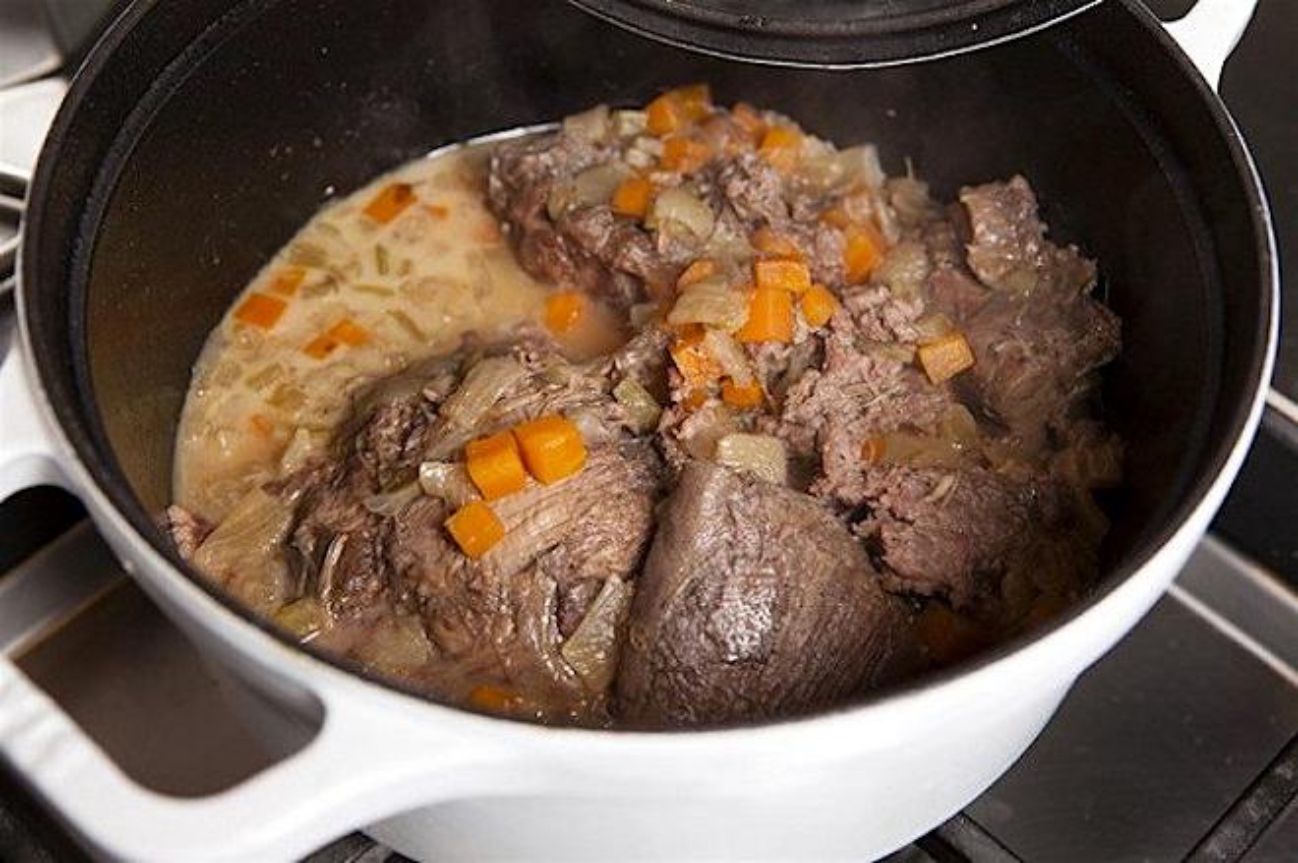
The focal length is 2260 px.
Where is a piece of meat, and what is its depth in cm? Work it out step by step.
Pixel: (516, 573)
Edges: (303, 584), (661, 470)
Size in the image = sqrt((661 - 303)^2 + (584 - 470)^2) = 376 px
True size: about 7.8 cm
Distance = focal length * true size / size in the image = 2260 * 7.8 / 376 = 46.9 cm
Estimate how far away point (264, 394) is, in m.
0.543
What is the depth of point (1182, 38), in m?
0.484
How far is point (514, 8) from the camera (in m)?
0.561
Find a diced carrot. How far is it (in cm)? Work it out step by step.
Pixel: (551, 447)
Edges: (520, 423), (581, 468)
Size in the image = sqrt((581 - 520)^2 + (468 - 423)^2) = 76 px
True size: about 1.6 cm
Distance = focal length * true size / size in the image = 2260 * 1.6 / 76 = 47.6 cm
